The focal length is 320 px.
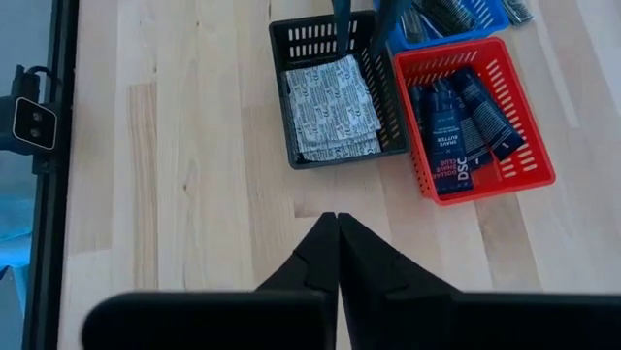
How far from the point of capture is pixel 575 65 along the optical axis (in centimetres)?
36.7

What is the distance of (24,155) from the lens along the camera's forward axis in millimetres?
311

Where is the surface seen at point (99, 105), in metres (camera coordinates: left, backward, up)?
(0.235, -0.350, 0.078)

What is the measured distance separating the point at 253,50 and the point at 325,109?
11.7cm

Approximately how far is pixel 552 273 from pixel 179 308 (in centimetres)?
38.8

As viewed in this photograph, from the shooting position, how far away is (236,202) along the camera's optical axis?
0.325 meters

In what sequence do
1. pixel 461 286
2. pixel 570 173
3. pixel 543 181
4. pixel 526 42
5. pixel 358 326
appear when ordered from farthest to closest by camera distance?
pixel 526 42 > pixel 570 173 > pixel 461 286 > pixel 543 181 > pixel 358 326

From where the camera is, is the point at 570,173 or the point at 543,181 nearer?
the point at 543,181

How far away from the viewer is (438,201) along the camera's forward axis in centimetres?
27.0

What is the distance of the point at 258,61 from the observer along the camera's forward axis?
1.192 feet

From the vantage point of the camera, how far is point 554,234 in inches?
12.62

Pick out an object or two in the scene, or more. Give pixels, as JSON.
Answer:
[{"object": "small blue mesh plastic basket", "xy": [486, 22]}]

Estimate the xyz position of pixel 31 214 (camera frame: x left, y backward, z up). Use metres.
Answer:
(0.286, -0.320, -0.041)

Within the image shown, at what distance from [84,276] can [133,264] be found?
0.048 metres

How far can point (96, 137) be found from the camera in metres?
0.341

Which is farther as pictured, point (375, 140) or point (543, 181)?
point (375, 140)

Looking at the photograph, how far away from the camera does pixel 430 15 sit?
366mm

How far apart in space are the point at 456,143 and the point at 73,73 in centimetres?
43.0
